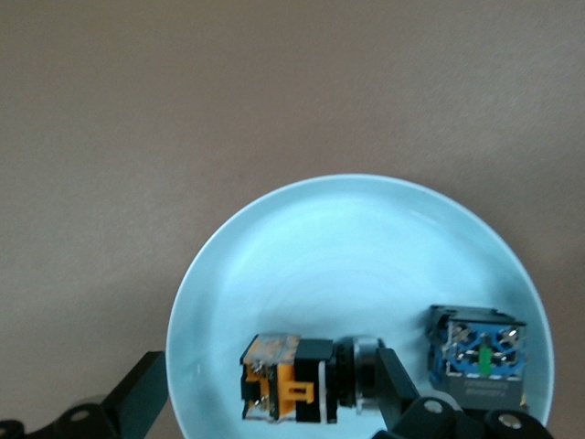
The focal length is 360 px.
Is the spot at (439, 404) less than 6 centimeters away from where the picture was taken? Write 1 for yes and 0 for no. 0
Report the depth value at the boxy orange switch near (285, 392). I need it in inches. About 6.1 inches from the camera.
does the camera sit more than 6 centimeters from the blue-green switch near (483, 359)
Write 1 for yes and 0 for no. 1
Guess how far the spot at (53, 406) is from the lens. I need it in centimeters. Somewhere near 21.1 centimeters.
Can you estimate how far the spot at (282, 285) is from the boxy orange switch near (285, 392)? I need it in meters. Roughly 0.054 meters.
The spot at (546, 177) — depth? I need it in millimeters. 177 millimeters, roughly.
